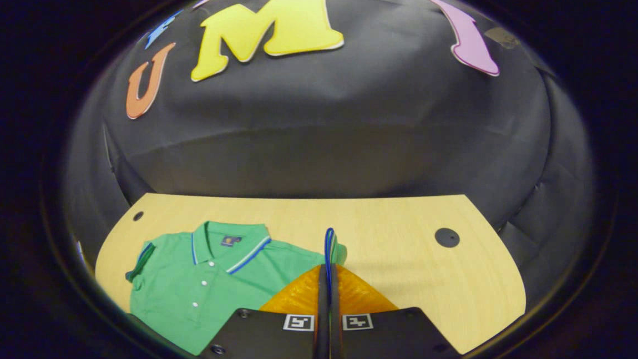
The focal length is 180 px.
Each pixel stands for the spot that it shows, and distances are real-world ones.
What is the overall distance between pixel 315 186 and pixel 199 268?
311 mm

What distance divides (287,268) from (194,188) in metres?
0.397

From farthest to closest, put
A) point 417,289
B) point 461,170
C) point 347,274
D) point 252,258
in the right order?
1. point 461,170
2. point 252,258
3. point 417,289
4. point 347,274

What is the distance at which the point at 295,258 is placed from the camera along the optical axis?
0.815 ft

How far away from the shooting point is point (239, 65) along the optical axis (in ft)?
0.846

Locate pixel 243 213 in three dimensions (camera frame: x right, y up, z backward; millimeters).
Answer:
(-167, -84, -362)

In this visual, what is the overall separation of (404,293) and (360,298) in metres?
0.162

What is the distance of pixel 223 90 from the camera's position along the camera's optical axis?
28.6 centimetres

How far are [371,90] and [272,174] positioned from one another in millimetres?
283

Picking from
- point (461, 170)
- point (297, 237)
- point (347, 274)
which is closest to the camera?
point (347, 274)

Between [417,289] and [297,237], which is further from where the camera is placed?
[297,237]

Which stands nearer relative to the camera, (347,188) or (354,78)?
(354,78)

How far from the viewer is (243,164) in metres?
0.377

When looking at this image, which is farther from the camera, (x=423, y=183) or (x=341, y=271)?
(x=423, y=183)

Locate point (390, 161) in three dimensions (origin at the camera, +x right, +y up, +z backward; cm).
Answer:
(14.6, 4.4, -34.3)

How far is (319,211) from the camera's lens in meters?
0.359

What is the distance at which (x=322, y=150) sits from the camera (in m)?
0.345

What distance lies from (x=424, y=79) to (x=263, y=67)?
0.300 m

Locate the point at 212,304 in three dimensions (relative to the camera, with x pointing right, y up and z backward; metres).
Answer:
(-0.161, -0.204, -0.160)

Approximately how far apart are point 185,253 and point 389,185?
0.465m

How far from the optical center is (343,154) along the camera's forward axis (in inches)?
13.61

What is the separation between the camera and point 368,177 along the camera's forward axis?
37.1 centimetres

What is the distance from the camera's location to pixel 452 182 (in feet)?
1.162
